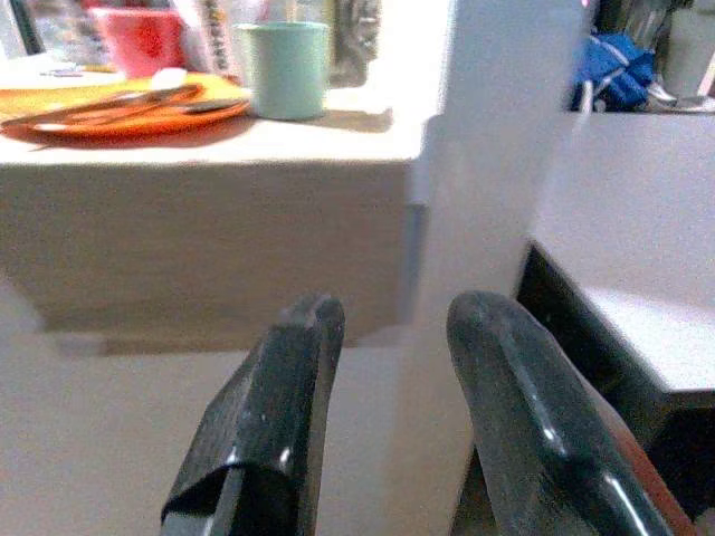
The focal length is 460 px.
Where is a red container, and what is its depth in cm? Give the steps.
Position in the image: (141, 38)
Endpoints: (104, 43), (183, 39)
Span in pixels = √((183 - 104)² + (43 - 39)²) = 79 px
True span ≈ 10.2 cm
Distance from the camera = focal length × true span / span in pixels = 460 × 10.2 / 79 = 59.4 cm
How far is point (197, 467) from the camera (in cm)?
6.0
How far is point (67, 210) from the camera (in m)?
0.336
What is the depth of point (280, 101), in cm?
42.9
